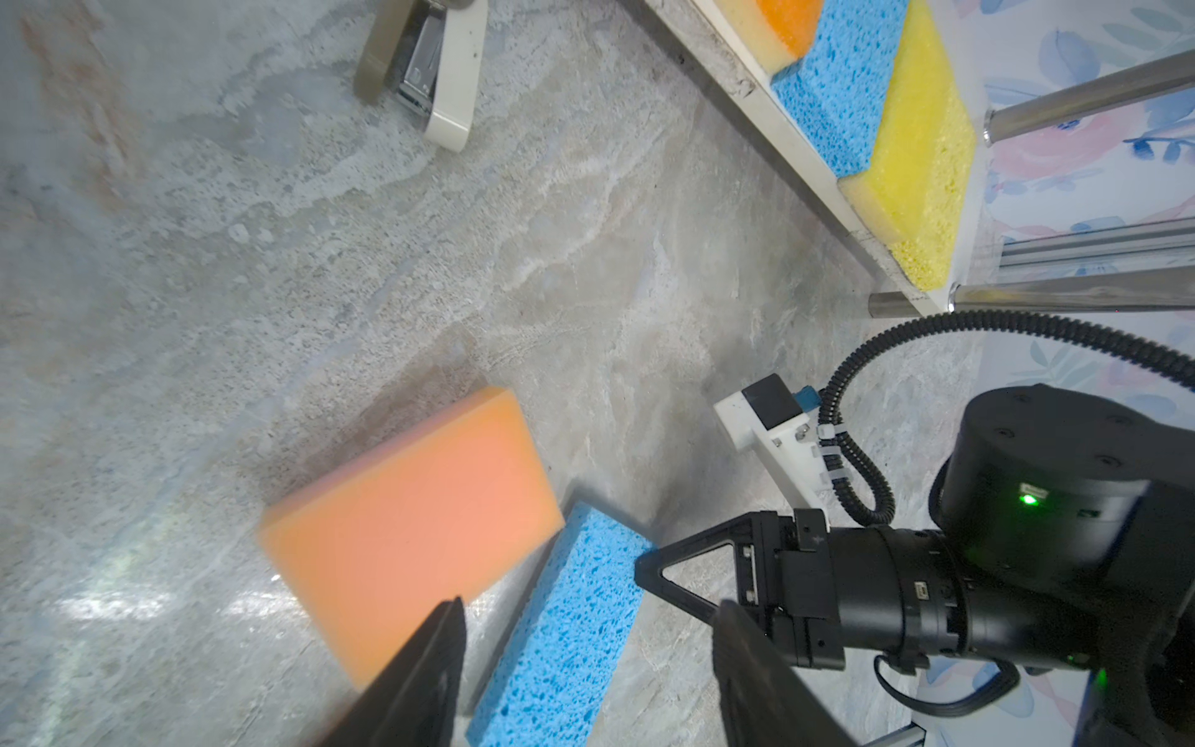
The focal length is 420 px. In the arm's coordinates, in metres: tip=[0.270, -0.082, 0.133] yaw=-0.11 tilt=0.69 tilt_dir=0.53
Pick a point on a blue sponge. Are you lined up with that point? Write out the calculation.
Blue sponge: at (545, 691)
Spot straight below the gripper: (457, 501)
Gap right in the picture ≈ 0.048 m
Gap up in the picture ≈ -0.110 m
Picture right, in the arm's axes = (cos(yaw), sin(yaw)) = (cos(-0.11), sin(-0.11)) = (0.994, -0.110)
Picture up, in the arm's axes = (-sin(yaw), cos(yaw)) = (0.110, 0.994)
Move = gap right × picture right + gap up × picture up = 0.048 × (0.994, -0.110) + (-0.110) × (0.110, 0.994) = (0.036, -0.115) m
Target = tip + move = (0.270, -0.082) + (0.036, -0.115) = (0.306, -0.197) m
Length of the move = √(0.036² + (-0.115)²) = 0.121 m
Lined up (within 0.02 m)? 0.121 ≥ 0.02, so no
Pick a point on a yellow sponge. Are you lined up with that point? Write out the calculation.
Yellow sponge: at (906, 195)
Spot straight below the gripper: (457, 501)
Gap right in the picture ≈ 0.265 m
Gap up in the picture ≈ 0.147 m
Picture right, in the arm's axes = (cos(yaw), sin(yaw)) = (cos(-0.11), sin(-0.11)) = (0.994, -0.110)
Picture up, in the arm's axes = (-sin(yaw), cos(yaw)) = (0.110, 0.994)
Move = gap right × picture right + gap up × picture up = 0.265 × (0.994, -0.110) + 0.147 × (0.110, 0.994) = (0.280, 0.117) m
Target = tip + move = (0.270, -0.082) + (0.280, 0.117) = (0.550, 0.035) m
Length of the move = √(0.280² + 0.117²) = 0.303 m
Lined up (within 0.02 m)? 0.303 ≥ 0.02, so no
